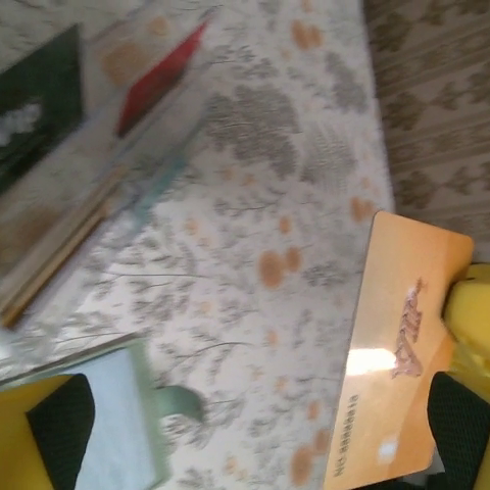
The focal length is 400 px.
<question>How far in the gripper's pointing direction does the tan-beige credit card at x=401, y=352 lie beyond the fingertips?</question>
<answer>about 3.0 centimetres</answer>
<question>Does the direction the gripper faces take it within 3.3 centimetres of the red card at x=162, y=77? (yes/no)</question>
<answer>no</answer>
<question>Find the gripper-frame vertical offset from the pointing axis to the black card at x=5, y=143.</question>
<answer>4.2 centimetres up</answer>
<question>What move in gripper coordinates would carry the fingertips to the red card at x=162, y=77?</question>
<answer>5.5 centimetres left; 5.9 centimetres up; 18.3 centimetres forward</answer>
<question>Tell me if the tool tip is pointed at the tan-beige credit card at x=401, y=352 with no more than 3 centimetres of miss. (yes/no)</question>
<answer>no</answer>
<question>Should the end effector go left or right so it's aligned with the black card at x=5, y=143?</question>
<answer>left</answer>
